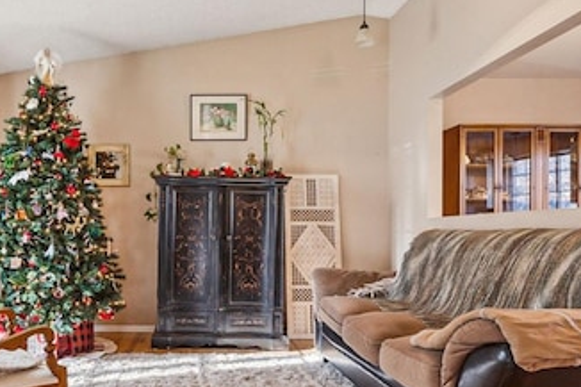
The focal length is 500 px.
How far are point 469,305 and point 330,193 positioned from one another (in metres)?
2.33

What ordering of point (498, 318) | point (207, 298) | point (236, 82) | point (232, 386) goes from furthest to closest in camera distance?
point (236, 82) → point (207, 298) → point (232, 386) → point (498, 318)

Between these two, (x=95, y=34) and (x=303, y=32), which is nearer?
(x=95, y=34)

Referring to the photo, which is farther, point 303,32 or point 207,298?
point 303,32

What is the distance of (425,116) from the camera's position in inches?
180

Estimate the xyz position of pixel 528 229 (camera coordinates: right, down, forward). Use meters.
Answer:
(1.29, 0.21, 3.11)

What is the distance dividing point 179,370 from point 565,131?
4.36 meters

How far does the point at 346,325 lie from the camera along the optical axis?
114 inches

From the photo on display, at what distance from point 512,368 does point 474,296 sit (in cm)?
136

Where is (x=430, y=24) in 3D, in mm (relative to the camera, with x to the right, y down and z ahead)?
(1087, -1372, 4546)

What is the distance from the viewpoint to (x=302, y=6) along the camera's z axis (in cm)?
478

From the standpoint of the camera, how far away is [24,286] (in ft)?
11.4

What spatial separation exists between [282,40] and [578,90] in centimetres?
304

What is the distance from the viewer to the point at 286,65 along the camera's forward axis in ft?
17.1

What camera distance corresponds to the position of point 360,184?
17.3 feet

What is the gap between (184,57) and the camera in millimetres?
5024

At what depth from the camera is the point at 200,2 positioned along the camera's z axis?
4.18m

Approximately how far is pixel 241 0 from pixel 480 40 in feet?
6.08

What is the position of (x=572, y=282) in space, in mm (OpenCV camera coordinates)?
(1135, 382, 2327)

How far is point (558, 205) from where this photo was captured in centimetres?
538

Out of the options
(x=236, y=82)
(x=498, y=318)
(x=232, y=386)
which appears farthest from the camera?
(x=236, y=82)

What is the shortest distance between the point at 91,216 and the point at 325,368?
7.09 feet
